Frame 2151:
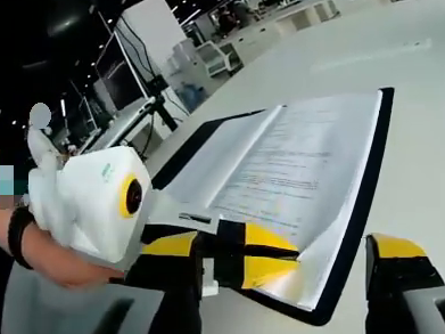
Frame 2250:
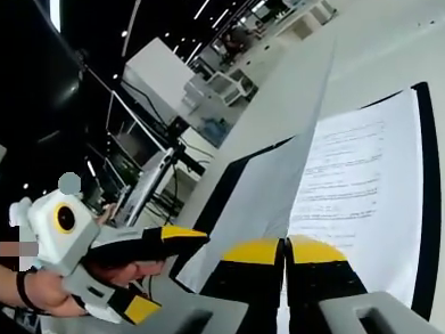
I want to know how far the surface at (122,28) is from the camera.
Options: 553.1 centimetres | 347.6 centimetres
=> 347.6 centimetres
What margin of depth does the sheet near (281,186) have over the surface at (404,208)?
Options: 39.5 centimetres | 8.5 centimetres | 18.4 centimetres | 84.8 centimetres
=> 18.4 centimetres
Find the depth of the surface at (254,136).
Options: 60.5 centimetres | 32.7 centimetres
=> 60.5 centimetres
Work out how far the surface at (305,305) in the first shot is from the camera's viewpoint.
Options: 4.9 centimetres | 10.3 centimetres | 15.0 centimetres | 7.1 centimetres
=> 15.0 centimetres
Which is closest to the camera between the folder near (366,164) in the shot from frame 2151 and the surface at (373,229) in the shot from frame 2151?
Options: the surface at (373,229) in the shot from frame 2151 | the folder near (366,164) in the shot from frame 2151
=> the surface at (373,229) in the shot from frame 2151
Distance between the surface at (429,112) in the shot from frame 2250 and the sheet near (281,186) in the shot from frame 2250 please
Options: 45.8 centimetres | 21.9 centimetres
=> 21.9 centimetres
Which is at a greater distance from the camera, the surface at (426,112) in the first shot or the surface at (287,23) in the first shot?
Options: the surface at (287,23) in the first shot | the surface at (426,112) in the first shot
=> the surface at (287,23) in the first shot
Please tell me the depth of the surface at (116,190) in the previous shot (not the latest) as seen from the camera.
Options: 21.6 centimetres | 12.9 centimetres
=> 12.9 centimetres
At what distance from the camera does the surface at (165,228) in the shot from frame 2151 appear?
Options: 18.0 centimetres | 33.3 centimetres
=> 18.0 centimetres
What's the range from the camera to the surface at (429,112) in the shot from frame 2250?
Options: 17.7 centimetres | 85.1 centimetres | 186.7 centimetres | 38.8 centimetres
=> 17.7 centimetres
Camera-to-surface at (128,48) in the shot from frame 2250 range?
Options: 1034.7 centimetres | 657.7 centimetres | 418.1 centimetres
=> 418.1 centimetres
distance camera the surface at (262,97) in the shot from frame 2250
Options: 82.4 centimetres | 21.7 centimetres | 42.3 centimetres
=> 82.4 centimetres
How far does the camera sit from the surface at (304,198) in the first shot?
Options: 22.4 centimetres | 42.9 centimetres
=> 22.4 centimetres
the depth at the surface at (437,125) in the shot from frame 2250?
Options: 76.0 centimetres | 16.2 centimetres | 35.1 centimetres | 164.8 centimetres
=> 16.2 centimetres
